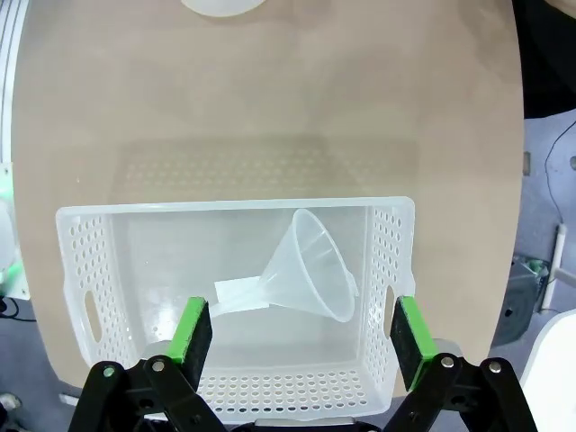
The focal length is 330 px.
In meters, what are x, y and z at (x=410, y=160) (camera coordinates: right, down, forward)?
(0.120, -0.059, 0.306)

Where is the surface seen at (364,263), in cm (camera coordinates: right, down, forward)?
(7.4, 4.5, 32.3)

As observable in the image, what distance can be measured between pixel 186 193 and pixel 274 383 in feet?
0.723

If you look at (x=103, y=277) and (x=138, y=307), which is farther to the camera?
(x=138, y=307)

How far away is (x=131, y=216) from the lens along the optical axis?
0.976 ft

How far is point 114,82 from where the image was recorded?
0.890 feet

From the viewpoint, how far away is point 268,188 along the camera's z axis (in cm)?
30.3

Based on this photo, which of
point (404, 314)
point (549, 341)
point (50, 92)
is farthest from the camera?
point (549, 341)

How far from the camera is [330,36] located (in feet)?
0.912

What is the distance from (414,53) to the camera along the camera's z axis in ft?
0.935

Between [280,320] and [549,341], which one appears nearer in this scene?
[280,320]

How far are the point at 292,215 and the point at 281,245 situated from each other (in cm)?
3.1

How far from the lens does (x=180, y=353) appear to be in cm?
10.0

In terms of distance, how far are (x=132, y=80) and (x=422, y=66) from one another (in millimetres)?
291

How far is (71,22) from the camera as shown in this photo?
0.824ft

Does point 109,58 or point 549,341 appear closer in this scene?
point 109,58

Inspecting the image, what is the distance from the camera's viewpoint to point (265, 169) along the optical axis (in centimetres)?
29.9

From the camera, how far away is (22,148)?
10.74 inches

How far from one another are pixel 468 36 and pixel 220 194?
1.050ft

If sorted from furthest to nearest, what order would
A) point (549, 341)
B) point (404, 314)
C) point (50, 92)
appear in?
point (549, 341), point (50, 92), point (404, 314)

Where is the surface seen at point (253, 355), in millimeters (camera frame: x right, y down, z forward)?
(-42, 150, 335)

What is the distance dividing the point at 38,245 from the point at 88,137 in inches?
5.63

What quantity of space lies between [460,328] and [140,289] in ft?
1.231
